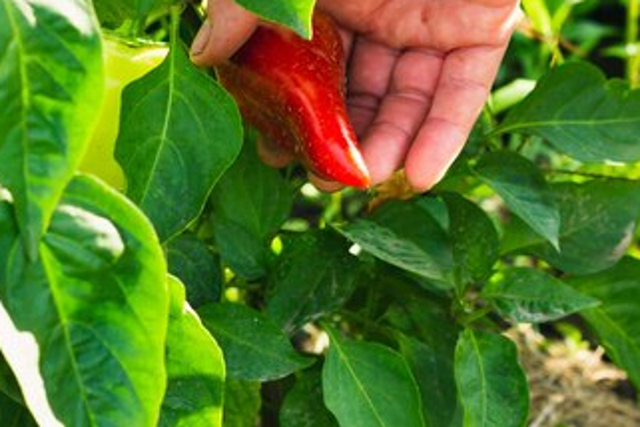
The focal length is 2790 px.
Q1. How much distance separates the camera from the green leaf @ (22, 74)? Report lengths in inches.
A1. 30.4

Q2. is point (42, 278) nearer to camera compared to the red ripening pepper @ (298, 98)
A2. Yes.

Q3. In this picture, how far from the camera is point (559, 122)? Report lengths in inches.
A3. 43.4

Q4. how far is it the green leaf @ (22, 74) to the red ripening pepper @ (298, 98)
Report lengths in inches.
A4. 8.5

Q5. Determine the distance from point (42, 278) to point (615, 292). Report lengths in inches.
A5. 14.3

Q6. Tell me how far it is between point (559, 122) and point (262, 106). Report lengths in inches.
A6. 6.0

